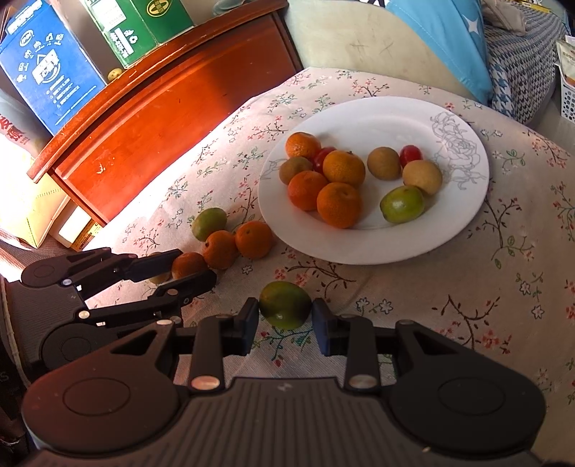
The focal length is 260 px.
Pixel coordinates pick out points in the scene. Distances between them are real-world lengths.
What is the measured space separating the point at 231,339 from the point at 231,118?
38.5 centimetres

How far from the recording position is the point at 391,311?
14.9 cm

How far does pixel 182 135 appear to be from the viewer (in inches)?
14.96

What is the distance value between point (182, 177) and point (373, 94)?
0.897 feet

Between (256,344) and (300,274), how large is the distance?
58 millimetres

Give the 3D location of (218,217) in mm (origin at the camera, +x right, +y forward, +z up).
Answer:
(-59, 237, 22)

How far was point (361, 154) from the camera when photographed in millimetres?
227

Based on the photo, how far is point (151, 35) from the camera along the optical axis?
0.246 metres

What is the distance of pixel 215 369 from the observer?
6.3 centimetres

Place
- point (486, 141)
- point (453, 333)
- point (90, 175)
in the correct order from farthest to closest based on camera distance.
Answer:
1. point (90, 175)
2. point (486, 141)
3. point (453, 333)

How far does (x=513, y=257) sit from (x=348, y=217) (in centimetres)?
12.2

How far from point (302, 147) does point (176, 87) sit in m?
0.251

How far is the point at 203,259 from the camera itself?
21.1cm

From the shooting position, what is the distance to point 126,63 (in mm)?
258

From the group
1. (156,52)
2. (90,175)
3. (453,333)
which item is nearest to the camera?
(453,333)

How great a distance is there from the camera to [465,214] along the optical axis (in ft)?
0.476

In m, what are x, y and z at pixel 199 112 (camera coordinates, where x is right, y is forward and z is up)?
(-0.132, 0.373, 0.203)

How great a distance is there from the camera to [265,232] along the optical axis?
201mm

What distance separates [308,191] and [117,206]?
0.345 meters

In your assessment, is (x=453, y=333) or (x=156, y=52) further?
(x=156, y=52)

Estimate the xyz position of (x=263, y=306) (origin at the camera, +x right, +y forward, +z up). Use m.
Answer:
(-0.011, 0.139, -0.035)

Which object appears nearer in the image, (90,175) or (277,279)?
(277,279)
